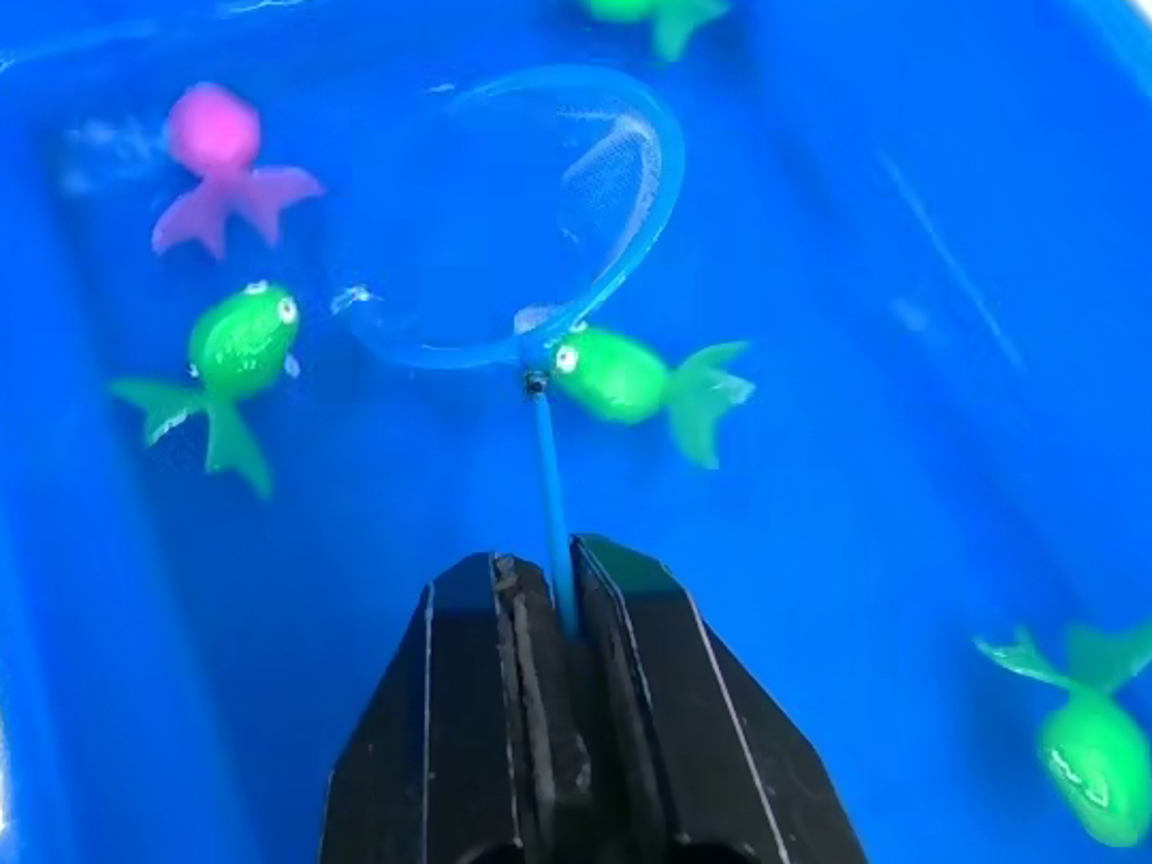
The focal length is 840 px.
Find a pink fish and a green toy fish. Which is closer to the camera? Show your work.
Pink fish: pixel (212, 126), depth ≈ 16.4 cm
Green toy fish: pixel (1093, 745), depth ≈ 13.3 cm
Comparison: 13.3 < 16.4
Answer: green toy fish
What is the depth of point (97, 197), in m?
0.171
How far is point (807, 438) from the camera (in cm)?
16.1
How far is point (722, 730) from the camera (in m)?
0.063
